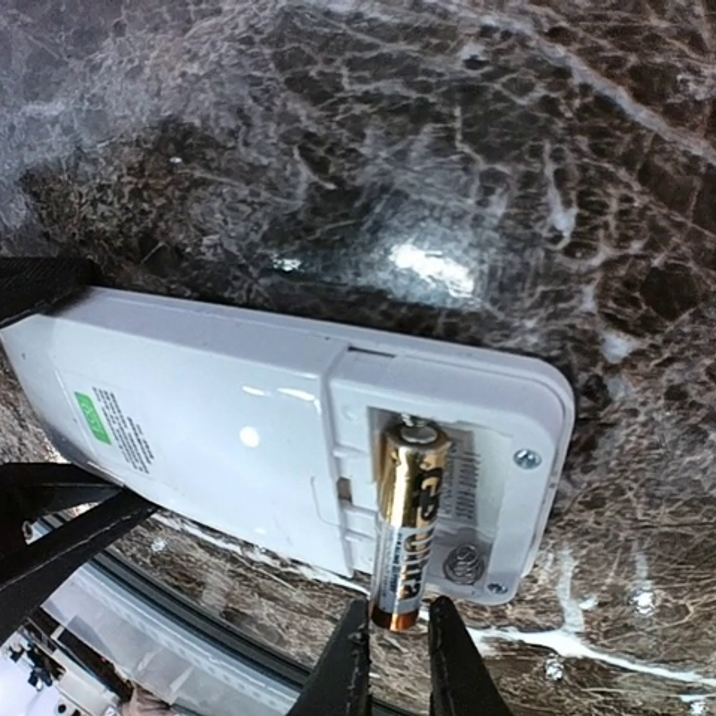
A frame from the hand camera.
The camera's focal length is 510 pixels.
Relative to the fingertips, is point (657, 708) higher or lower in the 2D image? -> lower
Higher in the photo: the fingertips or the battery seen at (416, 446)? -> the battery seen at (416, 446)
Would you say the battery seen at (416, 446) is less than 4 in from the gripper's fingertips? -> yep
